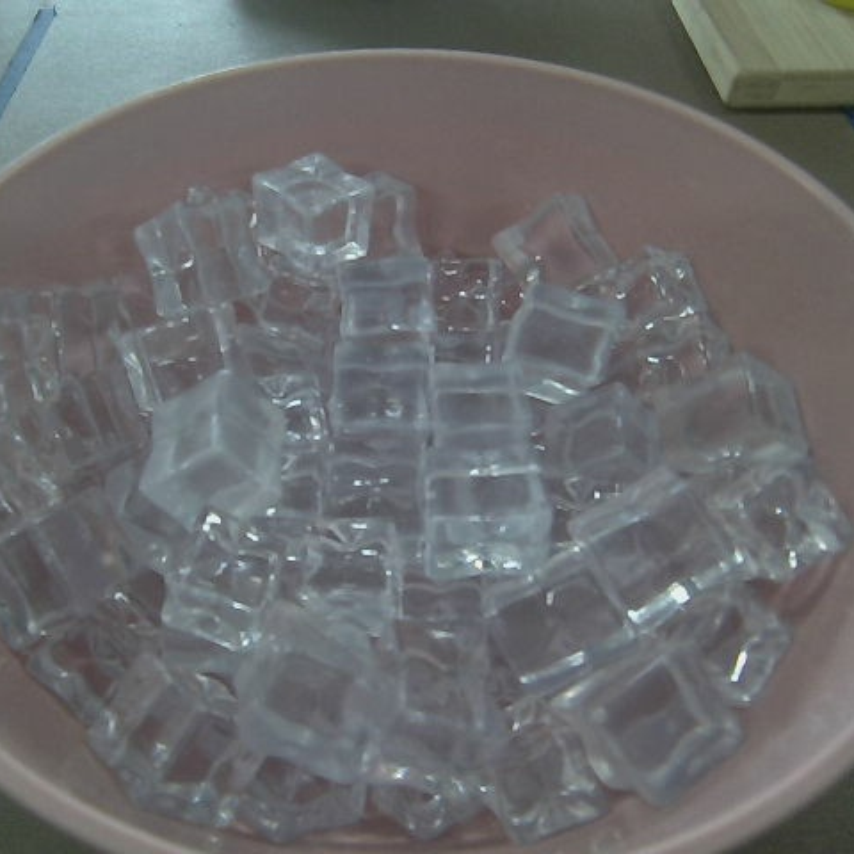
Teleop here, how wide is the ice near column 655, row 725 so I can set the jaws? 2.6 centimetres
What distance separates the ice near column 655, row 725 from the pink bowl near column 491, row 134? 15.6 centimetres
